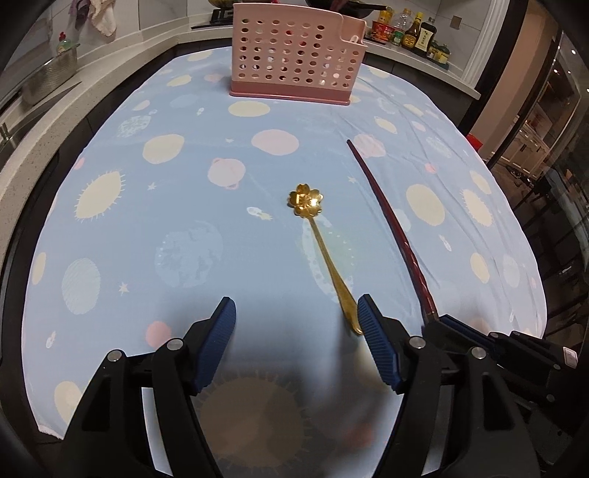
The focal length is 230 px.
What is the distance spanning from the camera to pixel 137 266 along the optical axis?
5.23 inches

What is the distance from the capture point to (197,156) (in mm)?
194

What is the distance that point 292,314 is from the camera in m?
0.135

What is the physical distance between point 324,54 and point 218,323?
0.319 m

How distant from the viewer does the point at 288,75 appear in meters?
0.249

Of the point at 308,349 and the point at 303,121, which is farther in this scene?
the point at 303,121

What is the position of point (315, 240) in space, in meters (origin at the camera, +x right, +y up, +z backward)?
(0.015, -0.001, -0.164)

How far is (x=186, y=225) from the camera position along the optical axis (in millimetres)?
155

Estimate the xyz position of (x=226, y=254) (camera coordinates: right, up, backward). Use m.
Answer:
(-0.046, -0.011, -0.149)

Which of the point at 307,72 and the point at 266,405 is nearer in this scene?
the point at 266,405

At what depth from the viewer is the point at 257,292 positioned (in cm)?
13.9

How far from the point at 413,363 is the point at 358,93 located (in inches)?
16.19

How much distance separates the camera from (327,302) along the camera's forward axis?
14.2cm

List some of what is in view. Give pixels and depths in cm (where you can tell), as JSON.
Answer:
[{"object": "sauce bottles", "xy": [416, 31]}, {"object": "pink perforated utensil holder", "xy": [294, 55], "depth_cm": 22.3}]

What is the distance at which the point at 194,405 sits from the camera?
0.095m

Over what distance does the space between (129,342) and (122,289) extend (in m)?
0.038
